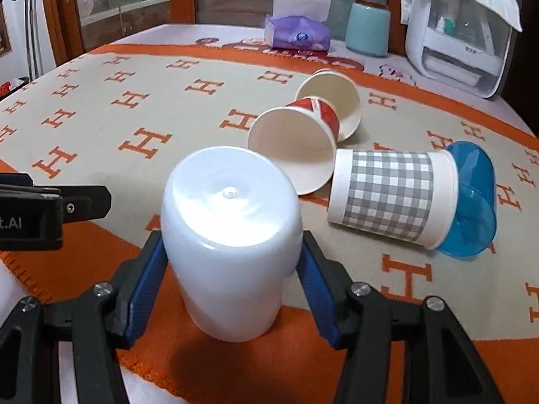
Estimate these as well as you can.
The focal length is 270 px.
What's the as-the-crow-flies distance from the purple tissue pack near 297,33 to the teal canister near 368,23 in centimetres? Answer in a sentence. I get 18 cm.
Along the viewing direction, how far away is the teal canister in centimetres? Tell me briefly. Maybe 50 cm.
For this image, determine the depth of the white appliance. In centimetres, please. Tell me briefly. Looks like 40 cm.
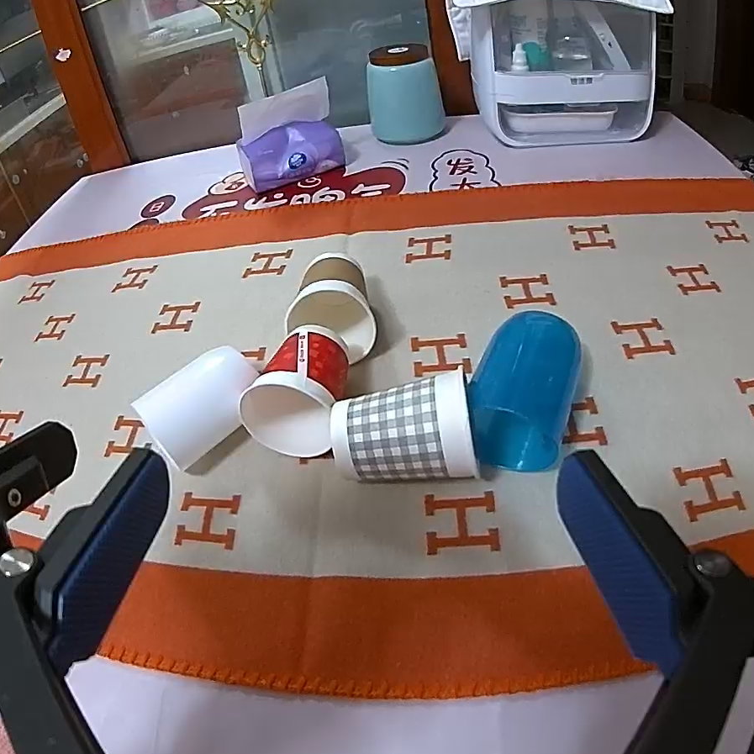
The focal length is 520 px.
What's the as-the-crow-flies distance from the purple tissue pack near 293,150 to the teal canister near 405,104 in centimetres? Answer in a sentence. I get 17 cm.
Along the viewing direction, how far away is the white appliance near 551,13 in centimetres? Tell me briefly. Maybe 56 cm.
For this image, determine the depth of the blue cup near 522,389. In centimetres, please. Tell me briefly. Looks like 30 cm.
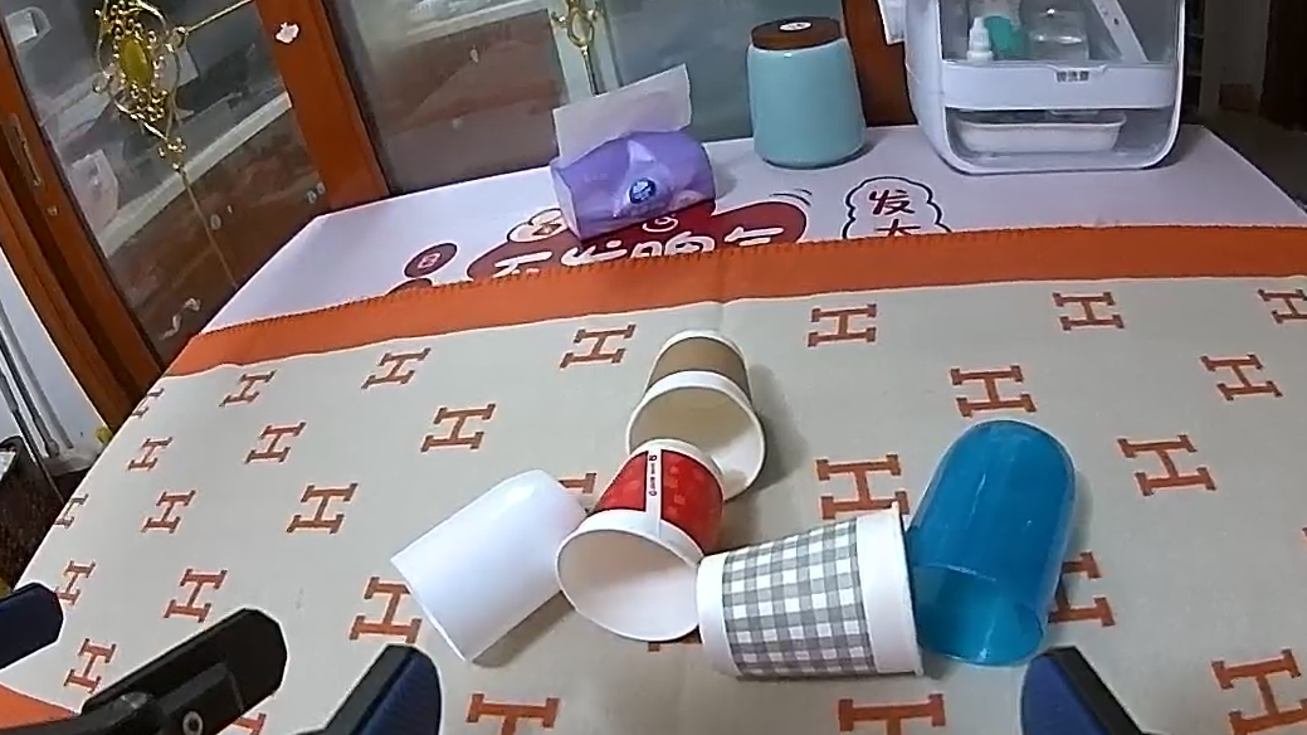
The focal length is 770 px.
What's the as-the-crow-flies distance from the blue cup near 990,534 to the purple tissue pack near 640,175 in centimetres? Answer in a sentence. I get 49 cm.
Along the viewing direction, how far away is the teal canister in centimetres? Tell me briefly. Maybe 65 cm.
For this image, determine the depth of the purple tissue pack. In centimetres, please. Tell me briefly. Looks like 66 cm.
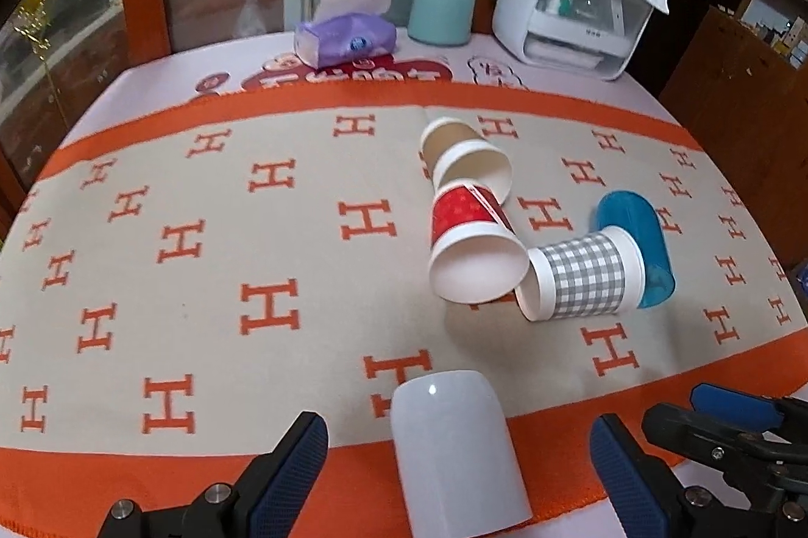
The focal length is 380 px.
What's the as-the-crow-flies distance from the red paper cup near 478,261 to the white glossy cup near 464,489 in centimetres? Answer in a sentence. I get 15 cm.
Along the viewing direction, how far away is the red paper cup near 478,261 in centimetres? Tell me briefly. Maybe 26 cm.
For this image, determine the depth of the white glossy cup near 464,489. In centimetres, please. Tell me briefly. Looks like 17 cm.
